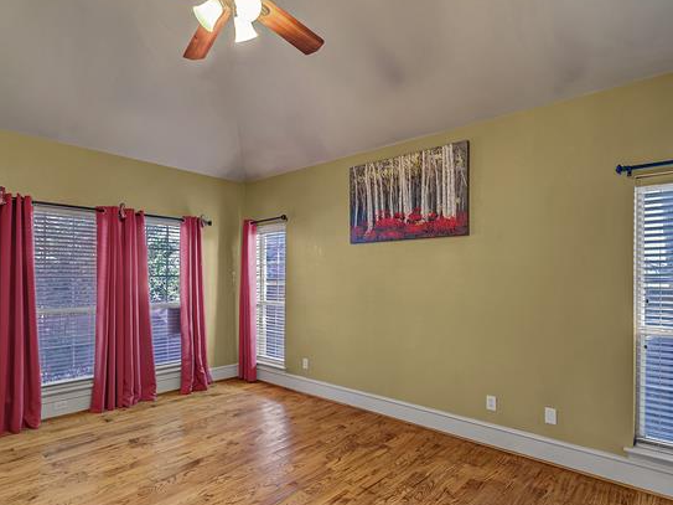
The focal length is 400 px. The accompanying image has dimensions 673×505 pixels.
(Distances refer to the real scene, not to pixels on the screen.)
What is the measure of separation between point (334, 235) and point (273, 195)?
1094mm

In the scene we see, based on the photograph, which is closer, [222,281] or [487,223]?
[487,223]

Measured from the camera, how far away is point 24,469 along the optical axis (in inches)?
95.3

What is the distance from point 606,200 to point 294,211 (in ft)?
9.60

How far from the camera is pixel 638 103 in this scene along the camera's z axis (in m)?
3.05

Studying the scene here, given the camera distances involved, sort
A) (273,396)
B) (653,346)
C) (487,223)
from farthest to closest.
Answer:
(273,396)
(487,223)
(653,346)

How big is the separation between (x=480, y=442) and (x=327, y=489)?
4.92 feet

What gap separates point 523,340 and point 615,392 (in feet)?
2.02

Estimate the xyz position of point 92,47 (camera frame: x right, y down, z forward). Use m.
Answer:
(-1.97, -1.63, 3.07)

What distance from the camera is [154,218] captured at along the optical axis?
4324 mm

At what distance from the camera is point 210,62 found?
3571mm

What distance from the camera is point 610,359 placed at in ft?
9.84

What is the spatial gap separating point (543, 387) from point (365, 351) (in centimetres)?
158

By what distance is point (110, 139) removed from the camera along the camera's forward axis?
12.7ft

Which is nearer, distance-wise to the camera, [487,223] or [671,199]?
[671,199]

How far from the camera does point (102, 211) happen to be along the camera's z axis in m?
3.78

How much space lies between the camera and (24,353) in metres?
3.12

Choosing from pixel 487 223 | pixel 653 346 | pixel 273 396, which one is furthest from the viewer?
pixel 273 396

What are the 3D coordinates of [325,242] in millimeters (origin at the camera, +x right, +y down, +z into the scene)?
(-174, -93, 4564)

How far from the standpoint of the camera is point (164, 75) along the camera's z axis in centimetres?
352

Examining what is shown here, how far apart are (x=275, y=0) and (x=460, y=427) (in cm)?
364

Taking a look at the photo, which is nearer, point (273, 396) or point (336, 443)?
point (336, 443)

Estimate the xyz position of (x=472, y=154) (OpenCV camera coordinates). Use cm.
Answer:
(108, -80, 365)
